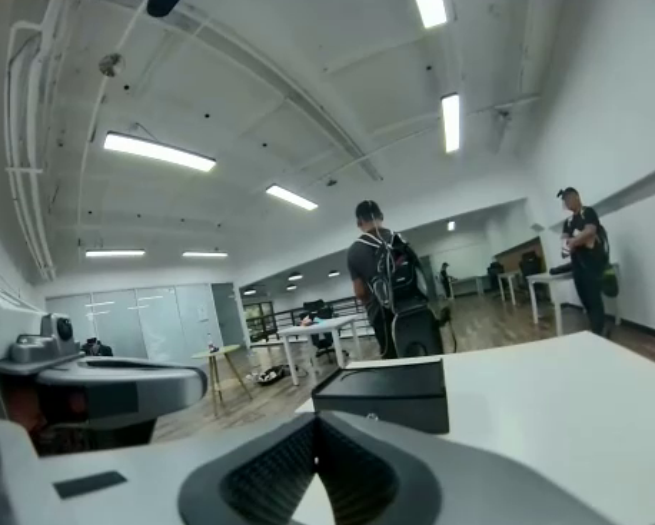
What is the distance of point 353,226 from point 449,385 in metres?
4.541

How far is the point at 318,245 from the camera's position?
16.904 ft

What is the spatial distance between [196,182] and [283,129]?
1.802m

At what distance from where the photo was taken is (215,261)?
6049 millimetres

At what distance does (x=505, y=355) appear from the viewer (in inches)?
17.75

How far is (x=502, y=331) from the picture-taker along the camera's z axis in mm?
2573

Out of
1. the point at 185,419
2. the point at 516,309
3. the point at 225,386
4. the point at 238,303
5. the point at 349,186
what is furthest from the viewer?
the point at 238,303

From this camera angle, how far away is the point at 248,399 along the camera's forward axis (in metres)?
2.154

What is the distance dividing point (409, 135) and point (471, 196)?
5.540ft

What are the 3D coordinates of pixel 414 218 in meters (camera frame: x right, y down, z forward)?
(1.739, -0.929, 4.270)

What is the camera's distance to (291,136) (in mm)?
3159

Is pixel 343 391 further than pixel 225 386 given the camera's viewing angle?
No

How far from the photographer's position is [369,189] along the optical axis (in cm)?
462.1

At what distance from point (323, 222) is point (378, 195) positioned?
1.361 meters

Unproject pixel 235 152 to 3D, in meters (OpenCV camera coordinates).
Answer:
(-1.404, -1.760, 3.139)

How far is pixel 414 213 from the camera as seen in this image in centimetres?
426.0

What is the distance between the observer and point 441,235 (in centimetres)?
532.7

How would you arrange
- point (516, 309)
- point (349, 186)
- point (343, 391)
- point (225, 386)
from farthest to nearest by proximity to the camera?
point (349, 186) > point (516, 309) > point (225, 386) > point (343, 391)

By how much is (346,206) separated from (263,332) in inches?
149.98

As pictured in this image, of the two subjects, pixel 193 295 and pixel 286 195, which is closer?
pixel 286 195

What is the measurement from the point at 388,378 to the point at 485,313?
468.1 cm

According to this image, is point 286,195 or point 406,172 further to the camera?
point 406,172

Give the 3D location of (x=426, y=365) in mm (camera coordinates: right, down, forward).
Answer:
(208, 205, 388)
